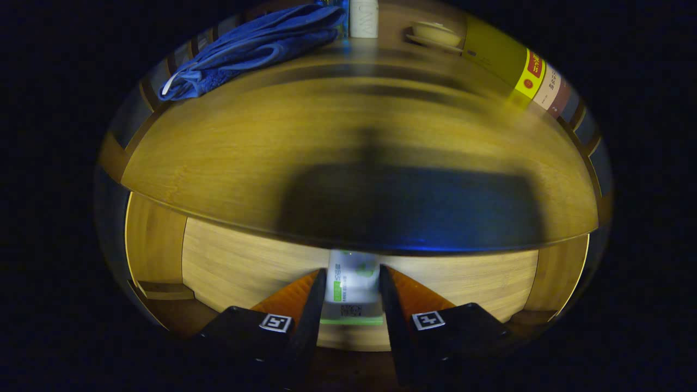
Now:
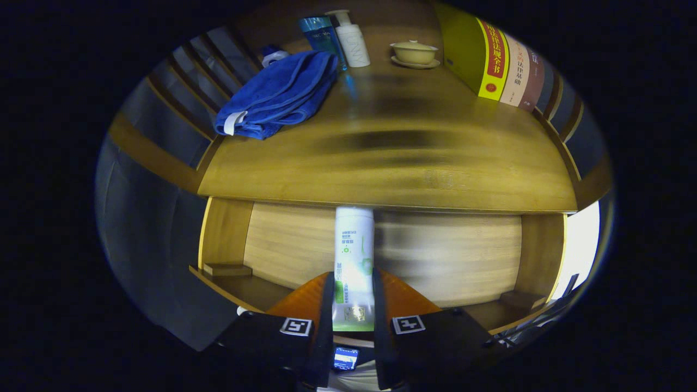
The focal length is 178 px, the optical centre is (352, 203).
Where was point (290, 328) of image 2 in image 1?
on the gripper
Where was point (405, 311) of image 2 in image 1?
on the gripper
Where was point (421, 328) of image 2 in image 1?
on the gripper
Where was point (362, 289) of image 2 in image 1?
moved
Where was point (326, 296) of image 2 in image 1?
on the gripper
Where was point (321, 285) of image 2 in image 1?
on the gripper
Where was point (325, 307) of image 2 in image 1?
on the gripper
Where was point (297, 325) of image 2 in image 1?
on the gripper
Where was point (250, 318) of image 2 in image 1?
on the gripper
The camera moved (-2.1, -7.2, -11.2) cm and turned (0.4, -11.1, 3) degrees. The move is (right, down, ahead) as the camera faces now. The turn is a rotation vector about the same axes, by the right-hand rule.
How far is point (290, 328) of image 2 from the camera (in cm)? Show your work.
Match in image 1: it moves with the camera, so can't triangulate
Depth ≈ 5.5 cm
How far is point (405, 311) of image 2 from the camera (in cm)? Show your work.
Match in image 1: it moves with the camera, so can't triangulate
Depth ≈ 7.5 cm
